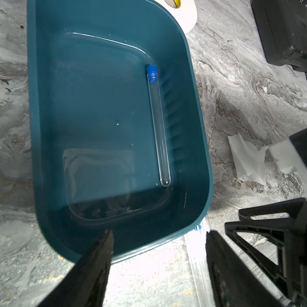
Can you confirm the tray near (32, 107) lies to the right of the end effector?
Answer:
no
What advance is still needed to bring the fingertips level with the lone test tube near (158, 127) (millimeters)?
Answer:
~170 mm
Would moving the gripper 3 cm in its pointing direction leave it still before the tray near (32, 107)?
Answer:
yes
